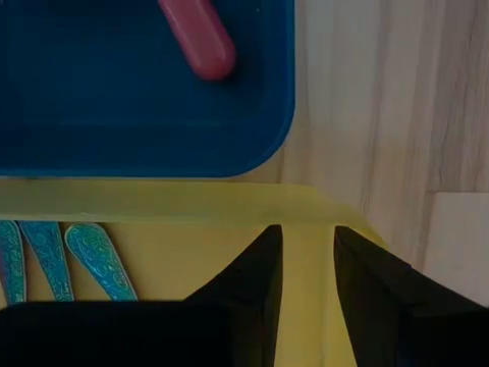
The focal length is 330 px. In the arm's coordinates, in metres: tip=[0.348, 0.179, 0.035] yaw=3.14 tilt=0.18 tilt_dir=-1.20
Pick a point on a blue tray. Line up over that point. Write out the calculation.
Blue tray: at (86, 102)
Where the gripper would land: (315, 210)
Gap right in the image: about -0.099 m
Gap up in the image: about 0.049 m
Image right, in the arm's axes = (cos(yaw), sin(yaw)) = (cos(3.14), sin(3.14)) = (-1.000, 0.002)
Image up, in the arm's axes = (-sin(yaw), cos(yaw)) = (-0.002, -1.000)
Move = gap right * image right + gap up * image up = -0.099 * (-1.000, 0.002) + 0.049 * (-0.002, -1.000) = (0.099, -0.049) m
New position = tip + move = (0.348, 0.179) + (0.099, -0.049) = (0.447, 0.130) m
Length of the move = sqrt(0.099^2 + (-0.049)^2) = 0.110 m
Lined up to begin with (within 0.02 m)? 0.110 >= 0.02, so no
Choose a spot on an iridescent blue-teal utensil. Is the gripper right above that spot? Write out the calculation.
Iridescent blue-teal utensil: at (91, 246)
Where the gripper would land: (315, 210)
Gap right in the image: about -0.106 m
Gap up in the image: about -0.017 m
Image right, in the arm's axes = (cos(yaw), sin(yaw)) = (cos(3.14), sin(3.14)) = (-1.000, 0.002)
Image up, in the arm's axes = (-sin(yaw), cos(yaw)) = (-0.002, -1.000)
Move = gap right * image right + gap up * image up = -0.106 * (-1.000, 0.002) + (-0.017) * (-0.002, -1.000) = (0.106, 0.017) m
New position = tip + move = (0.348, 0.179) + (0.106, 0.017) = (0.454, 0.196) m
Length of the move = sqrt(0.106^2 + 0.017^2) = 0.107 m
Lined up (within 0.02 m)? 0.107 >= 0.02, so no
